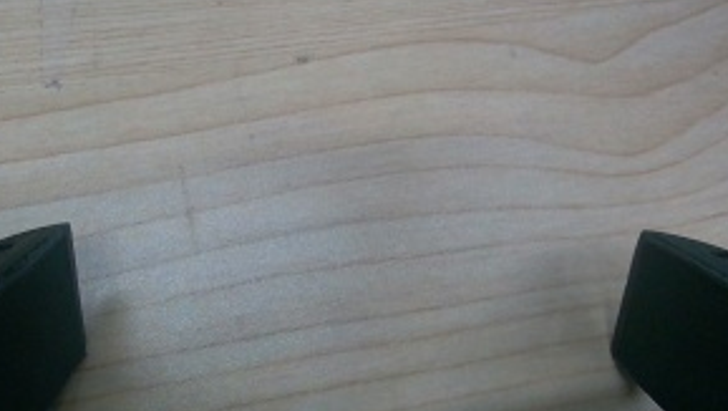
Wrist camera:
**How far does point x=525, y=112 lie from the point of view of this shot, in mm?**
Estimated at 126 mm.

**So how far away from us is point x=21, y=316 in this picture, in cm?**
Maybe 6.5 cm.

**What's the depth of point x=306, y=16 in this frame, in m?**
Depth: 0.132 m.

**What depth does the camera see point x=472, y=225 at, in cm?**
Looks like 11.2 cm.

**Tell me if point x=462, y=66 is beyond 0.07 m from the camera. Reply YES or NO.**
YES

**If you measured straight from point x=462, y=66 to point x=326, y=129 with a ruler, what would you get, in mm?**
Best guess: 36 mm.

